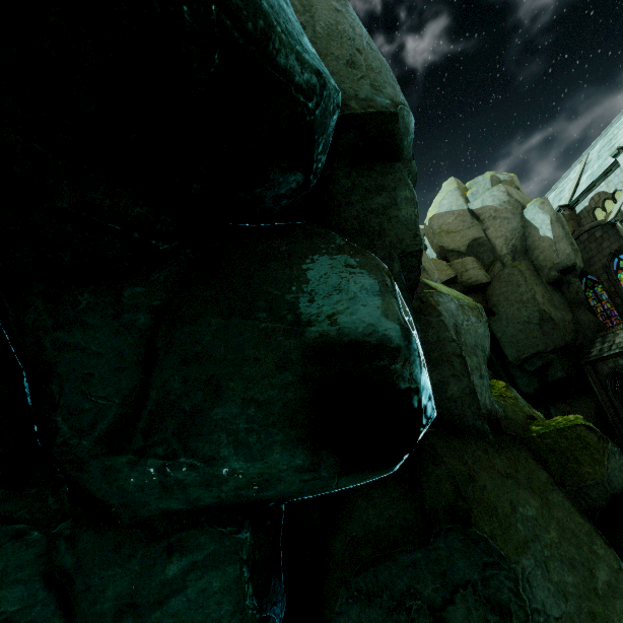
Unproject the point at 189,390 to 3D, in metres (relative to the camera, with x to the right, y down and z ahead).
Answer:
(-1.30, 0.83, 3.42)

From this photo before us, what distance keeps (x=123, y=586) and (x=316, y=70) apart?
5800mm

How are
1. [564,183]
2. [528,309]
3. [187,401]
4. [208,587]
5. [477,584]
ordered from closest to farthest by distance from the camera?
[187,401], [208,587], [477,584], [528,309], [564,183]

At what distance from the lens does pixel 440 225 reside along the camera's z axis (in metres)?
28.1

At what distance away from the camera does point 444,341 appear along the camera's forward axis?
583 centimetres

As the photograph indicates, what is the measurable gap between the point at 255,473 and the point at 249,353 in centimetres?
120

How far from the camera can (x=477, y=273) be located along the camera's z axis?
23813mm

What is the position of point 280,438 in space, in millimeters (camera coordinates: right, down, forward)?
(-309, 1263, 3199)

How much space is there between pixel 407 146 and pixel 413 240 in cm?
193

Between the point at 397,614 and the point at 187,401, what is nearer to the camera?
the point at 187,401

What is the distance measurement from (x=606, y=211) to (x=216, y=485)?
33.9m

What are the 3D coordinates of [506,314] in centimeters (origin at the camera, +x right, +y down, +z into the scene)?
(1367, 20, 2280)

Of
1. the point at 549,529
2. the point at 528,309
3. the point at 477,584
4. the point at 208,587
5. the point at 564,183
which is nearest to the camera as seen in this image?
the point at 208,587

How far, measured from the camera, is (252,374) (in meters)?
3.36

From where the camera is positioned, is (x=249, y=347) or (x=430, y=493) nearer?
(x=249, y=347)

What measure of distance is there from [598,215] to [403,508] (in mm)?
34713

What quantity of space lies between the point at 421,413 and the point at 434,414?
61 centimetres

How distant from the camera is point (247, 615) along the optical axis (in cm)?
368

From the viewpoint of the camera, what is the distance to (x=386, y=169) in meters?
5.93

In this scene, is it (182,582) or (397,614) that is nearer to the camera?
(182,582)

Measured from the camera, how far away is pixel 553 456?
582 cm

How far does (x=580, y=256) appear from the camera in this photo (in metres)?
22.4

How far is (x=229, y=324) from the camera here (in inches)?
141
